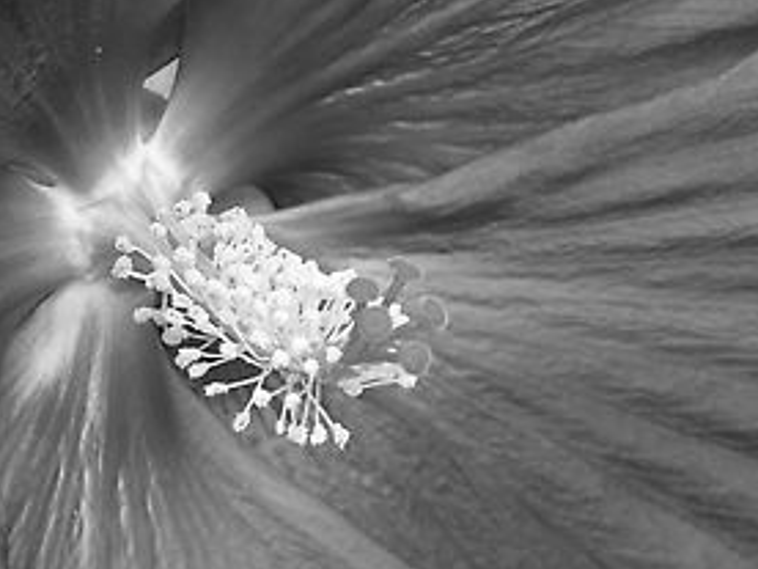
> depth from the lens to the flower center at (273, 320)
12.0in.
